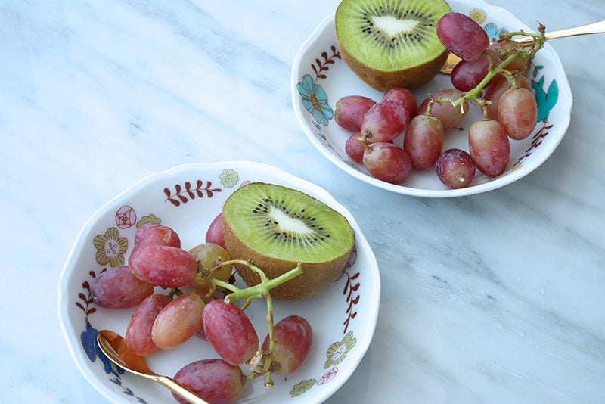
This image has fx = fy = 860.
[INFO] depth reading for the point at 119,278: 0.323 meters
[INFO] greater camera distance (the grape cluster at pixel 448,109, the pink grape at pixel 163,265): the grape cluster
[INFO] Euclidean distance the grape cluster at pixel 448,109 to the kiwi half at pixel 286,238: 0.101 meters
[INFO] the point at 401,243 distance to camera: 0.365 meters
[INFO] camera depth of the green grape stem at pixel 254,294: 0.306 meters
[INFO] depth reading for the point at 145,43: 0.437 meters
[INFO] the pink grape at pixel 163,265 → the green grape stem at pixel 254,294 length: 0.034 meters
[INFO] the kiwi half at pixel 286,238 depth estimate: 0.326 meters
